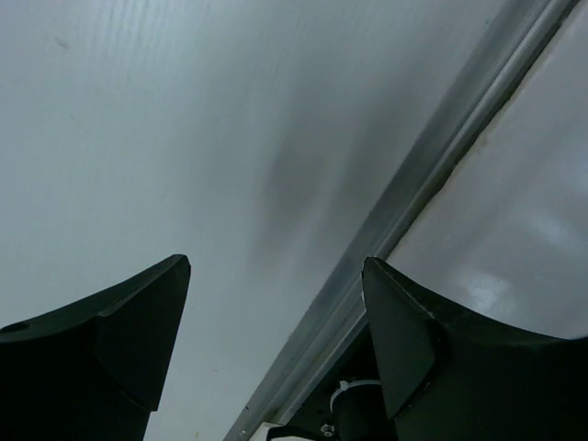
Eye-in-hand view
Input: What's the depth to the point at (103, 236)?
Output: roughly 25.1 centimetres
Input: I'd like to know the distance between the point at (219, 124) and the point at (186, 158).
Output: roughly 3.1 centimetres
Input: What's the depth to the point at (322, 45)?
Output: roughly 18.7 centimetres
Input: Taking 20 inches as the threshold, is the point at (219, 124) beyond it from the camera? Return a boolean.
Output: false
